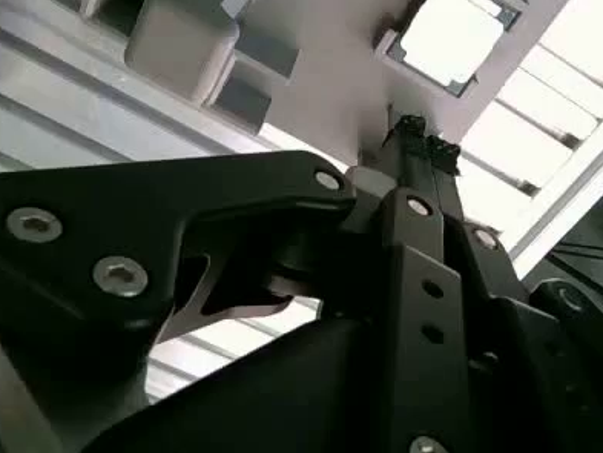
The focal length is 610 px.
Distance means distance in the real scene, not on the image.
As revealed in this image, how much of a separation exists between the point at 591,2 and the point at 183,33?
0.755 feet

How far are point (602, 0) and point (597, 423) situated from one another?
0.296 meters

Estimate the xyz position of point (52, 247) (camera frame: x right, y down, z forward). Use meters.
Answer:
(-0.031, 0.003, 0.079)

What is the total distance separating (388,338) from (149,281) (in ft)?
0.104

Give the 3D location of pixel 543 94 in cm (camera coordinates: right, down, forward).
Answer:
(14.1, -7.7, 34.0)

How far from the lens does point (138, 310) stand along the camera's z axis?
7.6cm

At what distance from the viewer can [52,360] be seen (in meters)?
0.077

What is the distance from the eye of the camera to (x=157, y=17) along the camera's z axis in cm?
19.2

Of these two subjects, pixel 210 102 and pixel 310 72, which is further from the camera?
pixel 310 72

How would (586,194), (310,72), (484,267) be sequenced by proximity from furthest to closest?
(586,194) > (310,72) > (484,267)

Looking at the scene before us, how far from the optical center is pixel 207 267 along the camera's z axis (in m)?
0.105

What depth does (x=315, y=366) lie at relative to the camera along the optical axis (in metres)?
0.080

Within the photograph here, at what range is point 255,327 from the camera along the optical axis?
465 millimetres

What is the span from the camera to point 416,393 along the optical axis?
0.072 meters

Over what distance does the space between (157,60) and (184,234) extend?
4.85 inches

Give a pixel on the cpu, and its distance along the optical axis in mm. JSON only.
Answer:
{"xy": [453, 39], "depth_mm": 307}

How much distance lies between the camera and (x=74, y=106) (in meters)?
0.379

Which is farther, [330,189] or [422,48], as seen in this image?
[422,48]
